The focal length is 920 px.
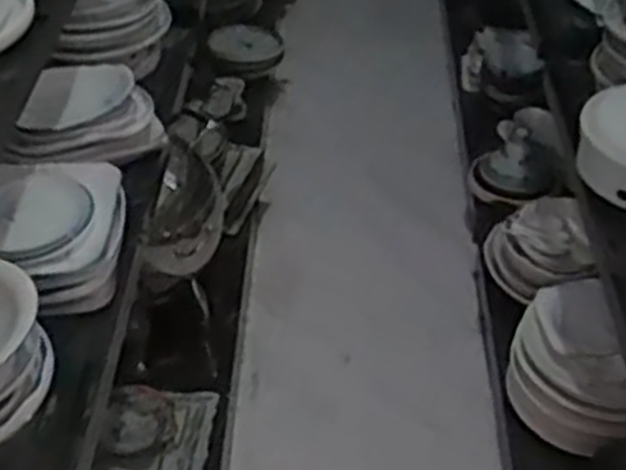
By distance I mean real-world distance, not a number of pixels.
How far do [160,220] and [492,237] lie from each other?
2.322 feet

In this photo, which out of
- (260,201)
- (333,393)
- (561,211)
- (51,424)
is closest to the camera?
(51,424)

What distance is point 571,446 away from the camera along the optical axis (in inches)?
68.01

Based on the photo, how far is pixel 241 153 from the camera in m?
2.521

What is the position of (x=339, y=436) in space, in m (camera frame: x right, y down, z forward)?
(0.068, 0.506, 2.315)

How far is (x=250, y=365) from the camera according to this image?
2.222 meters

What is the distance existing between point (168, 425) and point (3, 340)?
2.160 ft

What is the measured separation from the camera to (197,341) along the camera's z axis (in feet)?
7.093

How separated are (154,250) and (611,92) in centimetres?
96.4

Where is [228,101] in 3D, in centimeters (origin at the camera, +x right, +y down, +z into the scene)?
(-25.1, -39.7, 278.1)

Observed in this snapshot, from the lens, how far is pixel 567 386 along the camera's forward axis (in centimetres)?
172.4

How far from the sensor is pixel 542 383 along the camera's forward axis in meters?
1.743

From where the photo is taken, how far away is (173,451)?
181.0cm

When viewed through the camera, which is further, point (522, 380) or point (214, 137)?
point (214, 137)

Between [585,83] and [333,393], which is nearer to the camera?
[585,83]

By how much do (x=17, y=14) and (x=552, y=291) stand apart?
43.13 inches

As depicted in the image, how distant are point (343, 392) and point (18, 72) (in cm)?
113.7

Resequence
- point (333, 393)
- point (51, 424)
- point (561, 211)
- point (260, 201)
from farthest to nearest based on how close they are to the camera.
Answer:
point (260, 201) > point (333, 393) > point (561, 211) > point (51, 424)

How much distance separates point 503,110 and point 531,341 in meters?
0.961

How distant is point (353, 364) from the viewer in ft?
7.155

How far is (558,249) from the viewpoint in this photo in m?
1.998

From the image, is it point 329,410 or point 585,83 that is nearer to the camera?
point 585,83

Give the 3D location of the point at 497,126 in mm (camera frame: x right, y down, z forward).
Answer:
(520, -307, 2586)
